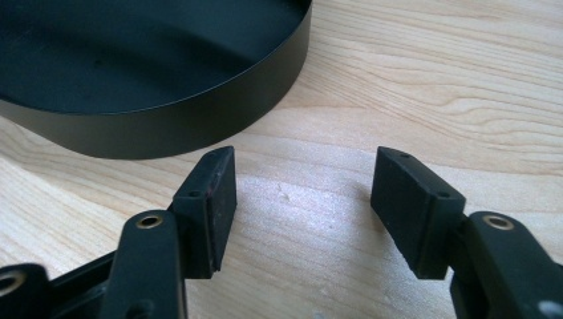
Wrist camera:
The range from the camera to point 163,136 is four inches.
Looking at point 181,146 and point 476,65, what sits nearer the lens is point 181,146.
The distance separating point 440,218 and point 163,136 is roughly four inches.
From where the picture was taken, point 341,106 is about five inches away.
